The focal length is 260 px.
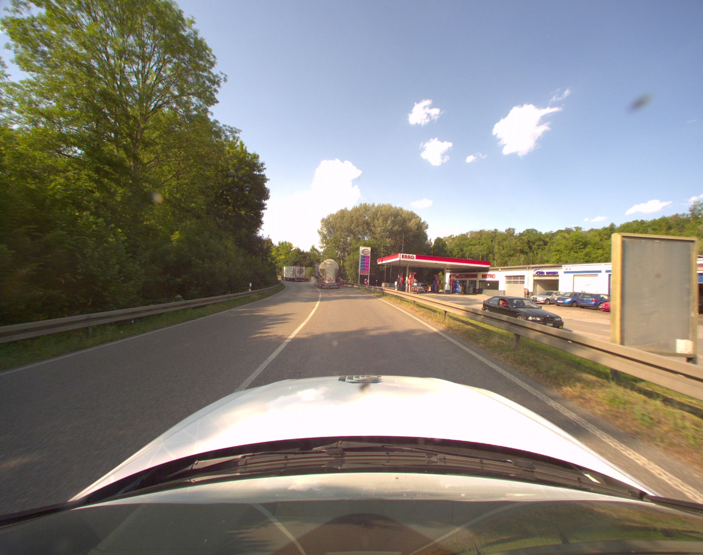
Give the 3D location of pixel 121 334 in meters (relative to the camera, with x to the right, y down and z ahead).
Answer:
(-6.33, 1.55, 7.09)

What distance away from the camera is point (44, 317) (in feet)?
22.5

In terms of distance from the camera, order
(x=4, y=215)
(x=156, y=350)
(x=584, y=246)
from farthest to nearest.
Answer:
1. (x=584, y=246)
2. (x=4, y=215)
3. (x=156, y=350)

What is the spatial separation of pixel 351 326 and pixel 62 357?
6454 millimetres

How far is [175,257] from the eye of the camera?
16362 millimetres

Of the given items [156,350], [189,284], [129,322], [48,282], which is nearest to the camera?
[156,350]

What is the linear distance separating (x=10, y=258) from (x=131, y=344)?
363 centimetres

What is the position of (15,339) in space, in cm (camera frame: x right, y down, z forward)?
(-664, 123, 512)

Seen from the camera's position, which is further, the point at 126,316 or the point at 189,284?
the point at 189,284

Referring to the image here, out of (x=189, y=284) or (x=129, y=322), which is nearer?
(x=129, y=322)

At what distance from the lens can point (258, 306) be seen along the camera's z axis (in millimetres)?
14462

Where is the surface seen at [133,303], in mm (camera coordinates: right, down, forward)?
(-8051, 967, 9492)

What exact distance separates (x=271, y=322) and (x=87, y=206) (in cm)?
1044

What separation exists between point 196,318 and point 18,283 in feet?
15.1

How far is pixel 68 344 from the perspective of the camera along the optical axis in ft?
19.4

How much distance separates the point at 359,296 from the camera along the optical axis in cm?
2122

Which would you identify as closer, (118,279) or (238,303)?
(118,279)

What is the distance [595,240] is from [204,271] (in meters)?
86.6

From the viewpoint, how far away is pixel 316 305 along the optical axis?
47.0 feet

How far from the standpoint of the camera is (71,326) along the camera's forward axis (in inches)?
242

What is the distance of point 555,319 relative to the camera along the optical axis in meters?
11.1

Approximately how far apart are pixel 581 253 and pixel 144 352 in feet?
277

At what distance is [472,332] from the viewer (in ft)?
22.5
